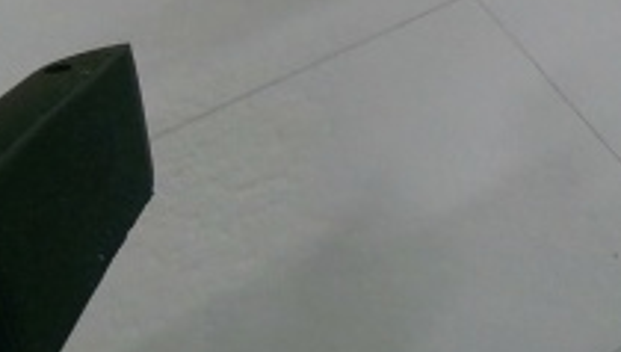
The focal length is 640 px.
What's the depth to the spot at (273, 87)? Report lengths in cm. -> 16.0 centimetres
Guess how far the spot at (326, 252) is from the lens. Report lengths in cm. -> 14.0 centimetres
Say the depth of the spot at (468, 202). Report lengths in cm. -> 14.3 centimetres
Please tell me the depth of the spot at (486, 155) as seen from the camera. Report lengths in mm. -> 148 millimetres
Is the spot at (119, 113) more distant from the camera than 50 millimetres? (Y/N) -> Y
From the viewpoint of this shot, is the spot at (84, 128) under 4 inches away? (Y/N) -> Y
